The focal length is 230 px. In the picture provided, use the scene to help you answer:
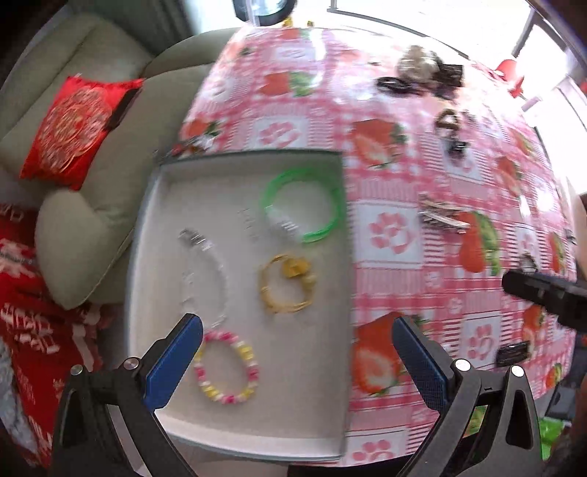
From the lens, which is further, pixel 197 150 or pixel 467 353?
pixel 197 150

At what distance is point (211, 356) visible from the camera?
0.187 m

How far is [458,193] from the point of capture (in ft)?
0.744

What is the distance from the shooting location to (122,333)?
739 mm

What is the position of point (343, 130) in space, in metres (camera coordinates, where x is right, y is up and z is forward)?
(0.061, 0.152, 0.253)

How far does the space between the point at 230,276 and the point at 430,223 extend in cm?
21.8

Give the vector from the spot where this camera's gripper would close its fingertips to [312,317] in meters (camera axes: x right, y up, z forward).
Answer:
(0.015, -0.025, 0.066)

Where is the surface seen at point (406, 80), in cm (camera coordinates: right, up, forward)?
(19.8, 30.6, 28.5)

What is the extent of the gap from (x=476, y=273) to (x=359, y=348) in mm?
164

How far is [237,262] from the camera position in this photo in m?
0.211

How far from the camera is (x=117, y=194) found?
0.375m

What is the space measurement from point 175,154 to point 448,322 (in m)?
0.397

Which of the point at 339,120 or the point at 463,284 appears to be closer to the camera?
the point at 463,284

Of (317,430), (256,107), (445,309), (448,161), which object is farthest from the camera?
(256,107)

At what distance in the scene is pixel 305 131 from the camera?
255 mm

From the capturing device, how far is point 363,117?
0.849 feet

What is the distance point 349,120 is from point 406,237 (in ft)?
0.554

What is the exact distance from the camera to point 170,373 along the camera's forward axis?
0.070m

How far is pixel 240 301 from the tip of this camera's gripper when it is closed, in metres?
0.088

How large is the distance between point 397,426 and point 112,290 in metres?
0.631

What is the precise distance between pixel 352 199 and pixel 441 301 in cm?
14.5

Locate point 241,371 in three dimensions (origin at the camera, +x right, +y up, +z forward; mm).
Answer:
(-50, -111, 184)

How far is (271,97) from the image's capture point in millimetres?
276

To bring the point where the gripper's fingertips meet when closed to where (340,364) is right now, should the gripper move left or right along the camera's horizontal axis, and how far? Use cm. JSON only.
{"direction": "right", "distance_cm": 4.1}

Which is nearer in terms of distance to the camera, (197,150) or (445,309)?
(445,309)

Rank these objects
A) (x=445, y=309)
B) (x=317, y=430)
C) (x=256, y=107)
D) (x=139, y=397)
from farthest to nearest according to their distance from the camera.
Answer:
(x=256, y=107) > (x=445, y=309) > (x=317, y=430) > (x=139, y=397)

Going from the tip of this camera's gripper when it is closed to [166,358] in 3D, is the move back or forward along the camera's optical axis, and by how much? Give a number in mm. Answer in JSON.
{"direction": "back", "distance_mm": 60}
